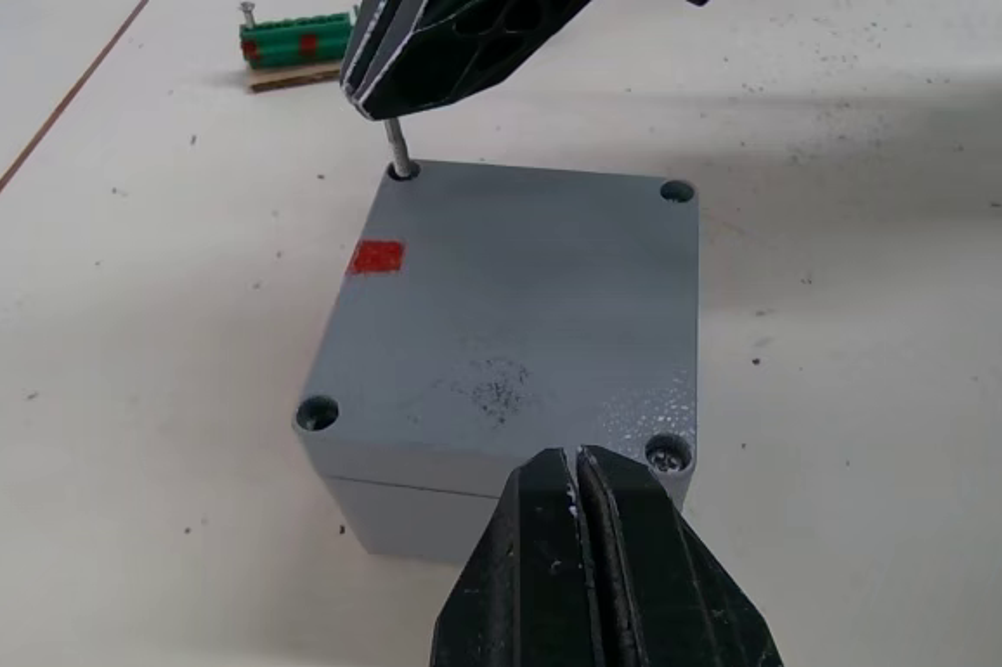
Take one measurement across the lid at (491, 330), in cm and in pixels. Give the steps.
Physical span ~ 6.8 cm
Edges: (330, 319), (695, 345)
Apparent span = sqrt((695 - 330)**2 + (345 - 319)**2) = 366 px
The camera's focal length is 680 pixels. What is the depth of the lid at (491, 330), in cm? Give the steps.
Depth = focal length * physical span / apparent span = 680 * 6.8 / 366 = 12.6 cm
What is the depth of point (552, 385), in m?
0.120
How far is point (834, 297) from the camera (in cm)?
21.0
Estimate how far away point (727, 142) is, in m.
0.252
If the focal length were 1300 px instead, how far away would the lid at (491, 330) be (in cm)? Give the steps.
Depth = focal length * physical span / apparent span = 1300 * 6.8 / 366 = 24.2 cm
